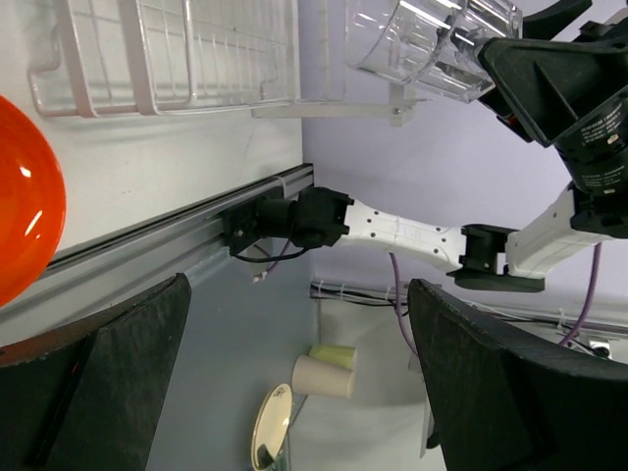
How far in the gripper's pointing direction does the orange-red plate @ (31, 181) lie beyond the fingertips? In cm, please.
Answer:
12.4 centimeters along the approach axis.
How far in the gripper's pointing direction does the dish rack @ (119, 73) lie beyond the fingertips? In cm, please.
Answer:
26.0 centimeters along the approach axis.
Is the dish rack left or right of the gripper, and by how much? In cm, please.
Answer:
Around 17.7 centimeters to the left.
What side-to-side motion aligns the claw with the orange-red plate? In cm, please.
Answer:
That's 20.0 centimeters to the left.
